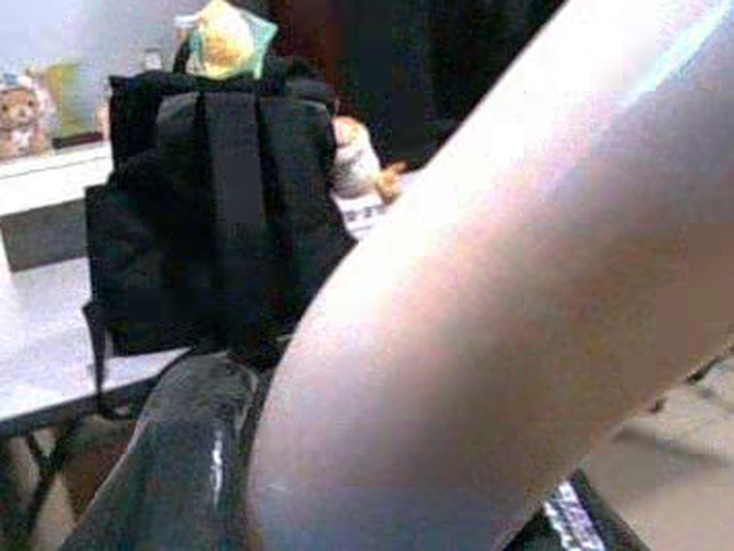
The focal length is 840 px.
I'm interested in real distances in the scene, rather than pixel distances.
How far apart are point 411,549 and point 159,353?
779mm

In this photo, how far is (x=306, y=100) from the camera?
0.780 m

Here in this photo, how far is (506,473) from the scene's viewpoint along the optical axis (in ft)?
0.198

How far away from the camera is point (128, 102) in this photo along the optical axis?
31.44 inches

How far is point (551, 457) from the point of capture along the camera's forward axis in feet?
0.200

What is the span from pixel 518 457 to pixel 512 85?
2.7 centimetres

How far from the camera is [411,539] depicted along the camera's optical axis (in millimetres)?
61

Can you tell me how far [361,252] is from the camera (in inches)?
2.51

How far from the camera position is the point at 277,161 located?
29.66 inches

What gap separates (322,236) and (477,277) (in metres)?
0.729

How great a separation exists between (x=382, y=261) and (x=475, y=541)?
0.022 metres

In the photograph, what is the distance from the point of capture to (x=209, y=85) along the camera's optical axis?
75.6cm

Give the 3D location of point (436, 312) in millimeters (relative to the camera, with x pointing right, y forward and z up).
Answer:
(5, 59, -3)

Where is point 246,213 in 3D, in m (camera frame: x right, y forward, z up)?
(-0.109, 0.744, 0.055)

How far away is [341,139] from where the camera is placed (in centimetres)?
91.2

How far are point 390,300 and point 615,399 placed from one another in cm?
1.7

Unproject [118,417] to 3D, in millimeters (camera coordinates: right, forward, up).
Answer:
(-228, 742, -131)
